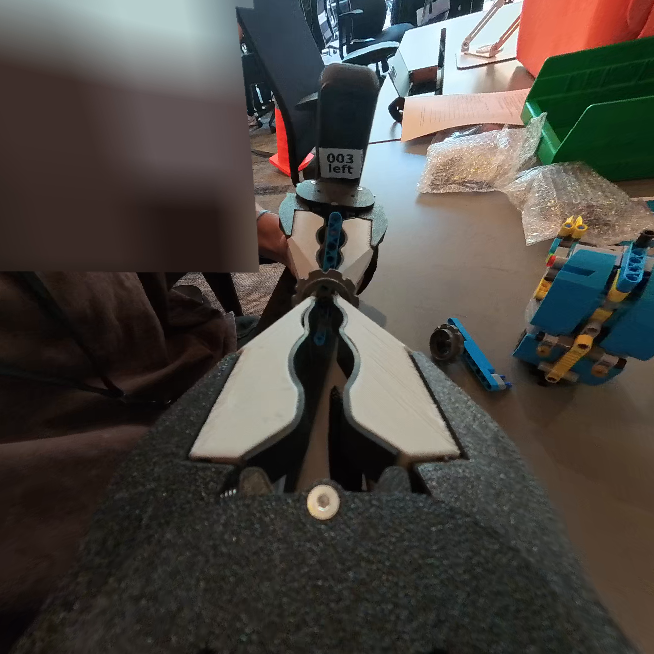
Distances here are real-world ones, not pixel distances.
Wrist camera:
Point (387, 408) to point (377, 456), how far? 13 millimeters
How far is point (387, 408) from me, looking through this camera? 75 millimeters
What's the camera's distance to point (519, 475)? 59 millimeters
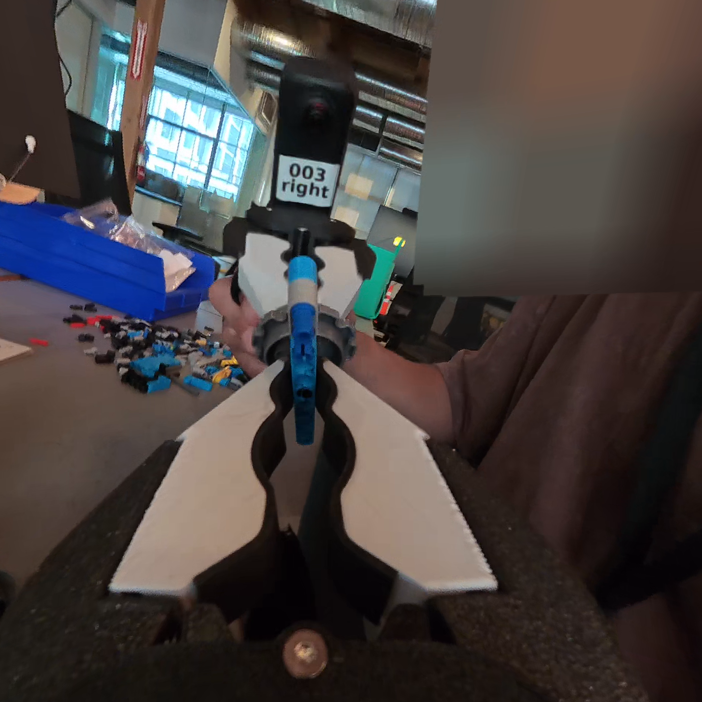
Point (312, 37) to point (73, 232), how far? 5682 millimeters
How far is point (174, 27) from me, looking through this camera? 4915 millimeters
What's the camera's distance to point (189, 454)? 84 millimeters
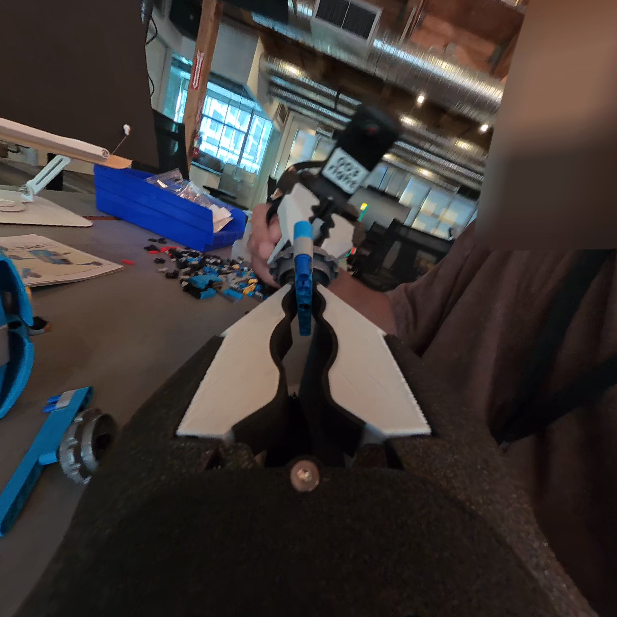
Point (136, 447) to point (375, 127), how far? 270 millimeters
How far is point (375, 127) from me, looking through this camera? 225 millimeters
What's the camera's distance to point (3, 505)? 122 millimeters
